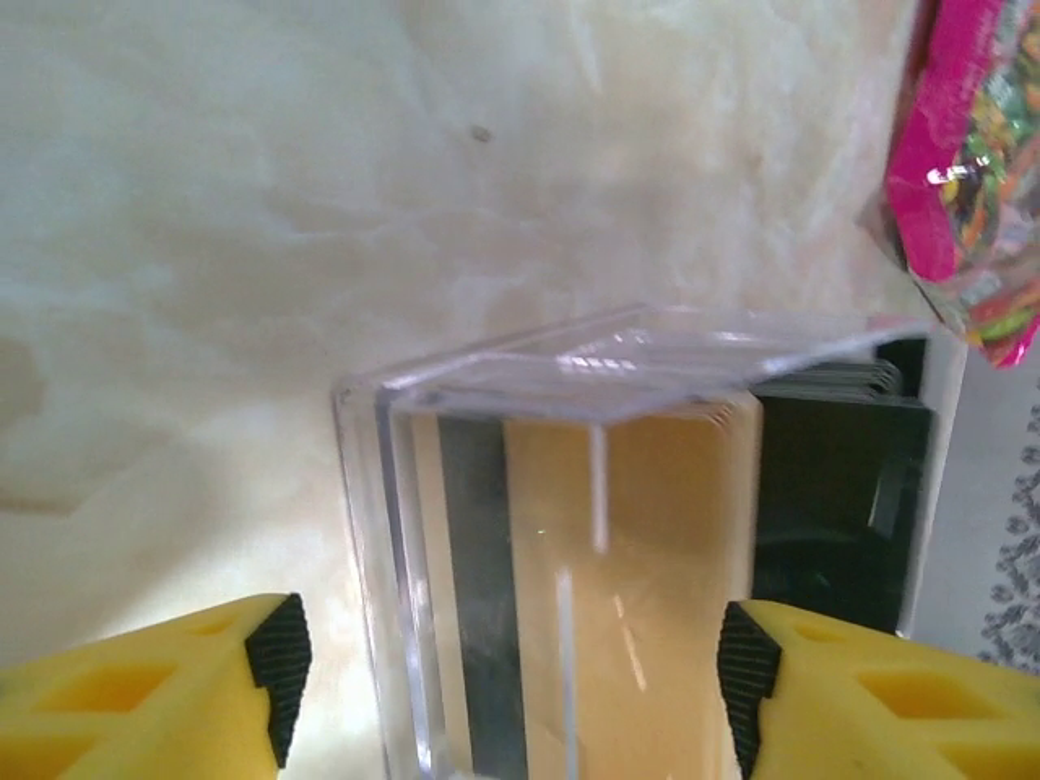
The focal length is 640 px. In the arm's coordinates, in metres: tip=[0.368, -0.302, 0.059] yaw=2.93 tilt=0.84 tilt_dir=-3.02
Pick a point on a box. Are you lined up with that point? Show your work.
Box: pixel (553, 553)
Going straight down, the gripper lands at: (351, 540)
Offset right in the image ≈ 0.021 m
Offset up in the image ≈ 0.001 m
Image right, in the arm's axes = (cos(yaw), sin(yaw)) = (cos(2.93), sin(2.93)) = (-0.978, 0.210)
Image up, in the arm's axes = (-sin(yaw), cos(yaw)) = (-0.210, -0.978)
Move = offset right * image right + offset up * image up = 0.021 * (-0.978, 0.210) + 0.001 * (-0.210, -0.978) = (-0.021, 0.003) m
Goal = tip + move = (0.368, -0.302) + (-0.021, 0.003) = (0.347, -0.299) m
Distance to move = sqrt((-0.021)^2 + 0.003^2) = 0.021 m
Lined up (within 0.02 m)? 0.021 >= 0.02, so no
